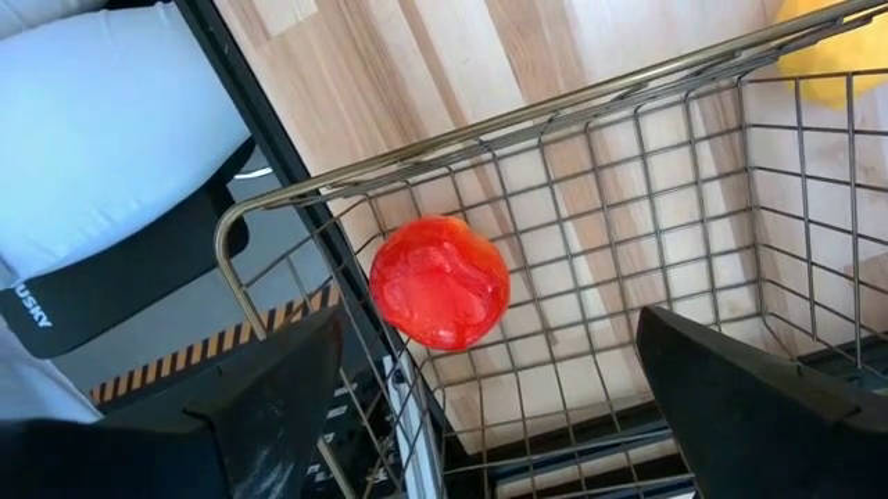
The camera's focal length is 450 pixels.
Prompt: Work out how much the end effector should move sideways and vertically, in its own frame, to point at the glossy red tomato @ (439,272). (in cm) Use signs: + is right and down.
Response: -1.6, 3.7

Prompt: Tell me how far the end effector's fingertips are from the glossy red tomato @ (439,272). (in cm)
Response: 12.6

